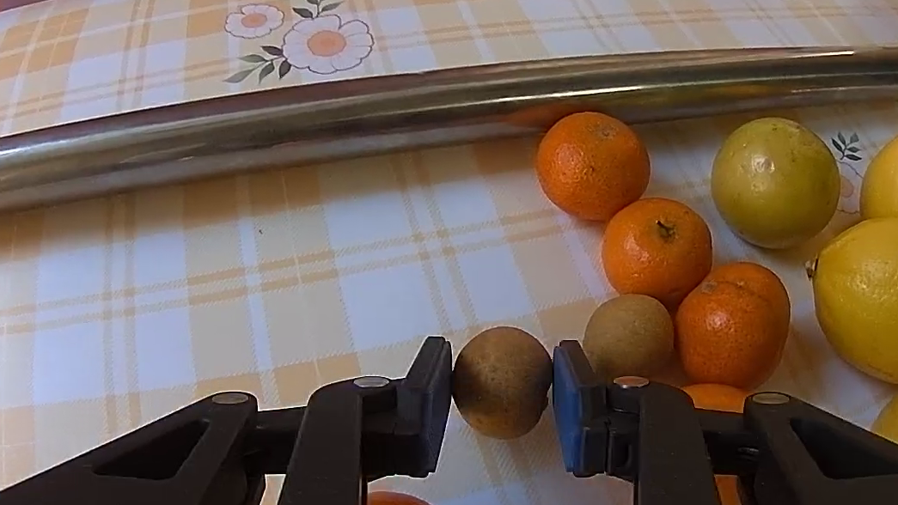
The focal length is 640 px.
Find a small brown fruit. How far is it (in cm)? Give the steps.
Position in the image: (502, 381)
Edge pixels: (491, 437), (512, 326)
Span in pixels = √((512 − 491)² + (437 − 326)²) = 113 px
True span ≈ 2.5 cm
Distance from the camera = focal length × true span ÷ span in pixels = 640 × 2.5 ÷ 113 = 14.2 cm
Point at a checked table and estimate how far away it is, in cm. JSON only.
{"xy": [81, 308], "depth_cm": 17.0}
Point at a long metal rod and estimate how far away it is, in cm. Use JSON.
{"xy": [339, 136], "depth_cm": 20.6}
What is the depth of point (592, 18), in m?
0.30
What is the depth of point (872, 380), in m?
0.19
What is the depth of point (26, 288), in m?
0.17
